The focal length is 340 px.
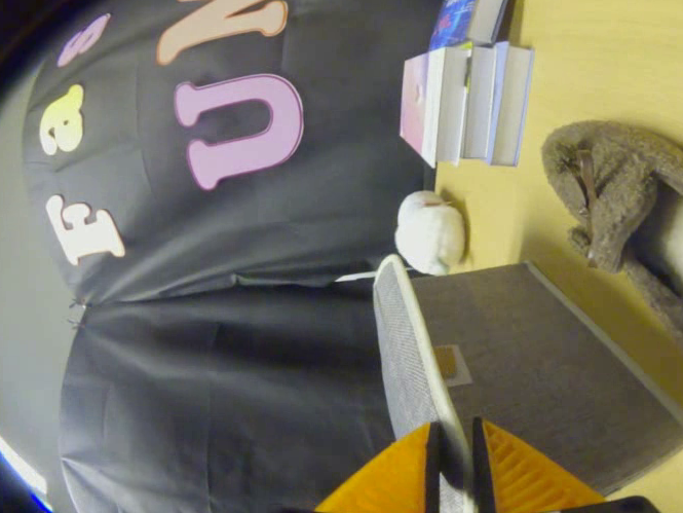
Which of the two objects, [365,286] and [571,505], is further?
[365,286]

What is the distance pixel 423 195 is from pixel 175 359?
723 millimetres

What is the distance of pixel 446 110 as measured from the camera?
0.315m

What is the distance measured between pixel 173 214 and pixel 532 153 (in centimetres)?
85.6

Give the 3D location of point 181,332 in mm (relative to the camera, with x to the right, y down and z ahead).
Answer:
(-451, 207, 822)

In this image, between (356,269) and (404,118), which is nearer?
(404,118)

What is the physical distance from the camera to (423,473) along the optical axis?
0.276 ft

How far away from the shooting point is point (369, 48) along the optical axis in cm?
61.0

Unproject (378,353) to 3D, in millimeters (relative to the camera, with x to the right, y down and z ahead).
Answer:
(78, 252, 743)

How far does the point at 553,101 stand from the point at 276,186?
688 millimetres

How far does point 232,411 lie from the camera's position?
0.622 metres

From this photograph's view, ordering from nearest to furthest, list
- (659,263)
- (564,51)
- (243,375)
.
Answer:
(659,263) < (564,51) < (243,375)

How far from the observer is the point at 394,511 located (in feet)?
0.212

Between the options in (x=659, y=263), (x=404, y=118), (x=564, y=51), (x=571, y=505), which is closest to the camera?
(x=571, y=505)

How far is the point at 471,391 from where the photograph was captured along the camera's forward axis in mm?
170

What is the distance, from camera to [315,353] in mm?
756

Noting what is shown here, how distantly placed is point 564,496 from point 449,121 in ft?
1.195

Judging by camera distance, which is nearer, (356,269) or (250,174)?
(250,174)

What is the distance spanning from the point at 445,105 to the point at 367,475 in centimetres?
35.8

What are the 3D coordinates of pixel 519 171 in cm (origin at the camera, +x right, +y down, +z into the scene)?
(18.8, -11.5, 32.7)

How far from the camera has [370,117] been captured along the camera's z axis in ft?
2.388

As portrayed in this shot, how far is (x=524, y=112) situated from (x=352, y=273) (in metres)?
0.736

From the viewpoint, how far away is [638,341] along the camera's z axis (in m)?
0.164
